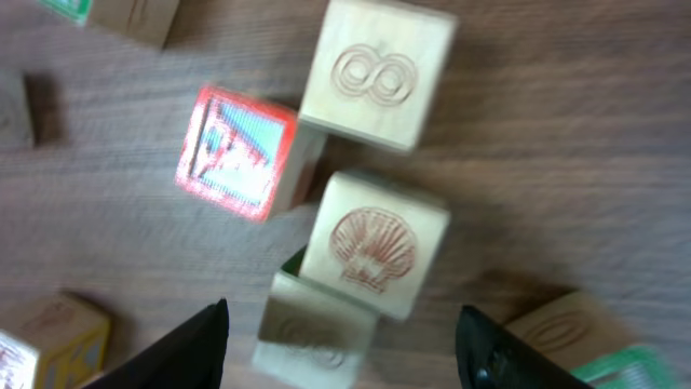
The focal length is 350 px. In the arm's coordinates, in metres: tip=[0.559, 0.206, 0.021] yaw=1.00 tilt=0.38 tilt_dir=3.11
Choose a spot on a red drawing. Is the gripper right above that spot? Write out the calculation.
Red drawing: pixel (373, 237)
Going straight down, the gripper lands at: (341, 322)
Offset right in the picture ≈ 0.008 m
Offset up in the picture ≈ 0.024 m
Picture right, in the arm's axes = (cos(yaw), sin(yaw)) = (cos(1.00), sin(1.00)) = (0.540, 0.841)
Picture up, in the arm's axes = (-sin(yaw), cos(yaw)) = (-0.841, 0.540)
Move = offset right · picture right + offset up · picture up = 0.008 · (0.540, 0.841) + 0.024 · (-0.841, 0.540) = (-0.016, 0.020) m
Target = tip + move = (0.559, 0.206) + (-0.016, 0.020) = (0.543, 0.226) m
Distance to move = √((-0.016)² + 0.020²) = 0.026 m
Lined up (within 0.02 m)? 0.026 ≥ 0.02, so no
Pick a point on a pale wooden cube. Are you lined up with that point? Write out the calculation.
Pale wooden cube: pixel (387, 38)
Going straight down, the gripper lands at: (341, 322)
Offset right in the picture ≈ 0.011 m
Offset up in the picture ≈ 0.071 m
Picture right, in the arm's axes = (cos(yaw), sin(yaw)) = (cos(1.00), sin(1.00)) = (0.540, 0.841)
Picture up, in the arm's axes = (-sin(yaw), cos(yaw)) = (-0.841, 0.540)
Move = offset right · picture right + offset up · picture up = 0.011 · (0.540, 0.841) + 0.071 · (-0.841, 0.540) = (-0.054, 0.048) m
Target = tip + move = (0.559, 0.206) + (-0.054, 0.048) = (0.505, 0.254) m
Distance to move = √((-0.054)² + 0.048²) = 0.072 m
Lined up (within 0.02 m)? 0.072 ≥ 0.02, so no
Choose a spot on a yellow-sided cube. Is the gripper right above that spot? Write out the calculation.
Yellow-sided cube: pixel (54, 330)
Going straight down, the gripper lands at: (341, 322)
Offset right in the picture ≈ -0.115 m
Offset up in the picture ≈ -0.023 m
Picture right, in the arm's axes = (cos(yaw), sin(yaw)) = (cos(1.00), sin(1.00)) = (0.540, 0.841)
Picture up, in the arm's axes = (-sin(yaw), cos(yaw)) = (-0.841, 0.540)
Move = offset right · picture right + offset up · picture up = -0.115 · (0.540, 0.841) + (-0.023) · (-0.841, 0.540) = (-0.043, -0.109) m
Target = tip + move = (0.559, 0.206) + (-0.043, -0.109) = (0.516, 0.097) m
Distance to move = √((-0.043)² + (-0.109)²) = 0.117 m
Lined up (within 0.02 m)? 0.117 ≥ 0.02, so no
